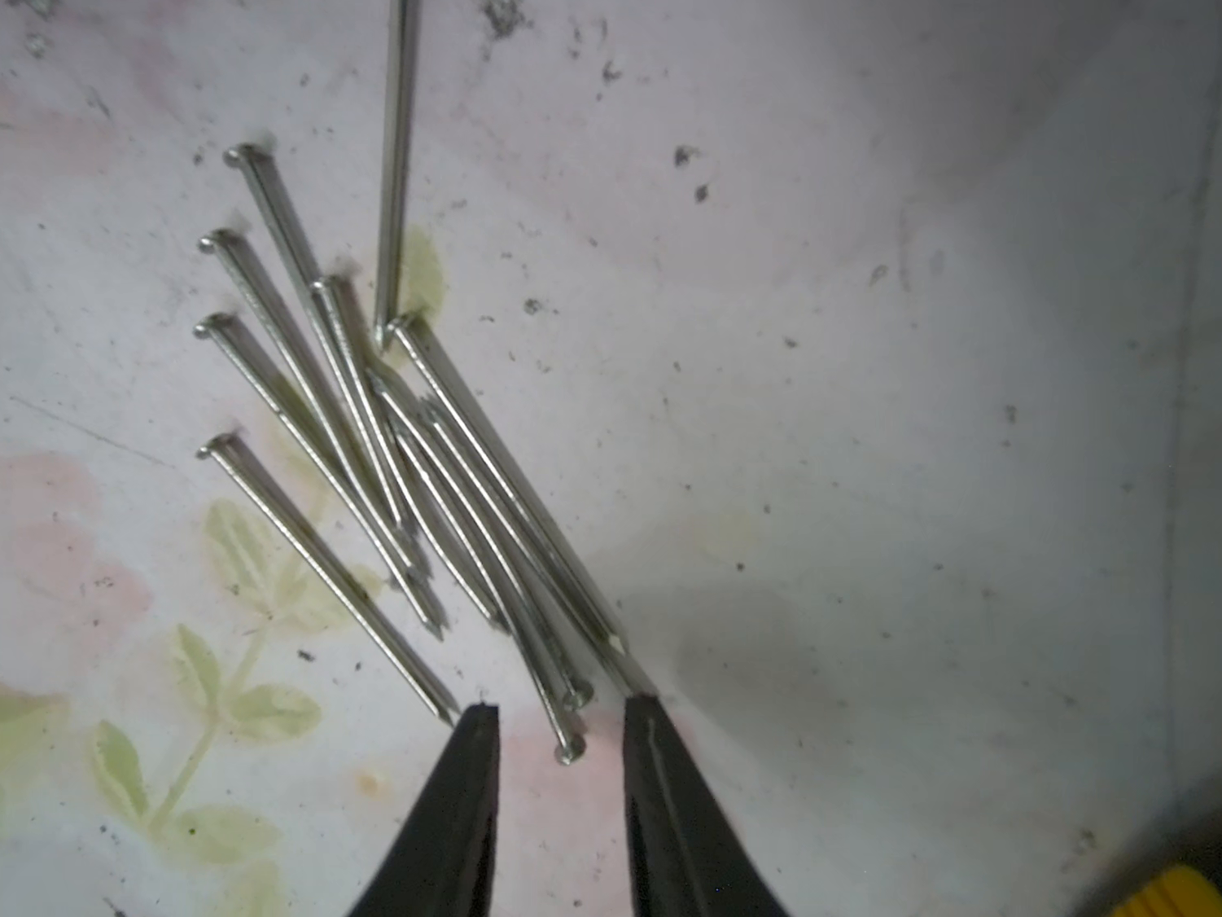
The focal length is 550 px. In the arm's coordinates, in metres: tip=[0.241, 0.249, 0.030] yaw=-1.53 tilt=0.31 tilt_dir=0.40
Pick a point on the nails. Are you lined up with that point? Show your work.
Nails: pixel (382, 462)
Spot straight below the gripper: (569, 665)
Offset right in the image ≈ -0.037 m
Offset up in the image ≈ 0.040 m
Image right, in the arm's axes = (cos(yaw), sin(yaw)) = (cos(-1.53), sin(-1.53)) = (0.041, -0.999)
Image up, in the arm's axes = (-sin(yaw), cos(yaw)) = (0.999, 0.041)
Move = offset right * image right + offset up * image up = -0.037 * (0.041, -0.999) + 0.040 * (0.999, 0.041) = (0.038, 0.039) m
Target = tip + move = (0.241, 0.249) + (0.038, 0.039) = (0.279, 0.288) m
Length of the move = sqrt(0.038^2 + 0.039^2) = 0.054 m
Lined up (within 0.02 m)? 0.054 >= 0.02, so no
